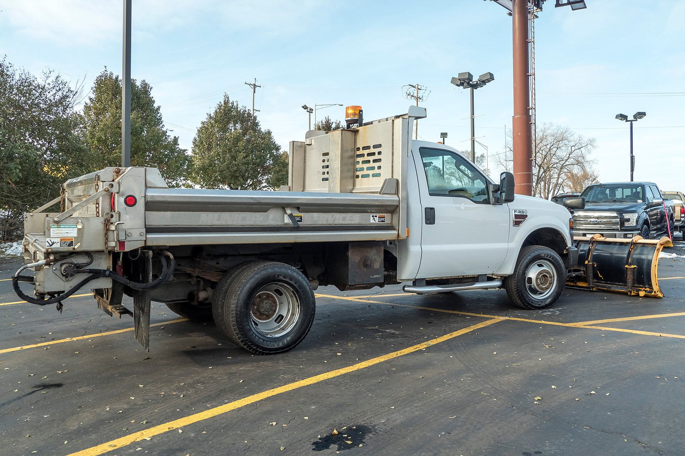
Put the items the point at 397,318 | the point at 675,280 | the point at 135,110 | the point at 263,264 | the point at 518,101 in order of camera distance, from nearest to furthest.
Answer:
the point at 263,264
the point at 397,318
the point at 675,280
the point at 518,101
the point at 135,110

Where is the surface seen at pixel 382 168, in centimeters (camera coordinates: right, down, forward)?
(49, -72, 629)

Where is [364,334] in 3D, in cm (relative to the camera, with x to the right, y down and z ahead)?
(27, 130, 629)

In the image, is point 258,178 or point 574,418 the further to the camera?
point 258,178

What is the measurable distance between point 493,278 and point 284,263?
3.39 m

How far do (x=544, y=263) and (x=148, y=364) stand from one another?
562 cm

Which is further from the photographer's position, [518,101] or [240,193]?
[518,101]

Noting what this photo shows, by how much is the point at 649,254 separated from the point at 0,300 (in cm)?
1055

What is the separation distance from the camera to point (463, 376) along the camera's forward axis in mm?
4660

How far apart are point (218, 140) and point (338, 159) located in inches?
926

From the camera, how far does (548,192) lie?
6216 cm

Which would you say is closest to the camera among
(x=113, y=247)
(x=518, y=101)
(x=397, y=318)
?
(x=113, y=247)

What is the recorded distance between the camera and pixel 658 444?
333cm

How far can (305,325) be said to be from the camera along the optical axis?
5.47m

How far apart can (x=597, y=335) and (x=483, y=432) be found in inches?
130

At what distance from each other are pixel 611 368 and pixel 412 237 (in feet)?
8.22

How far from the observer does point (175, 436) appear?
3.44 metres

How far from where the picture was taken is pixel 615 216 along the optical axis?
1371cm

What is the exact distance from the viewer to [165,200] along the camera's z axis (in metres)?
4.56

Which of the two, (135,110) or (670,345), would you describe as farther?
(135,110)

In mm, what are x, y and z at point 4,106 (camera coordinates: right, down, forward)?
(-10479, -3762, 15953)

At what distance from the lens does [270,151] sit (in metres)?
30.2

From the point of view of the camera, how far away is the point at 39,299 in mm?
4496
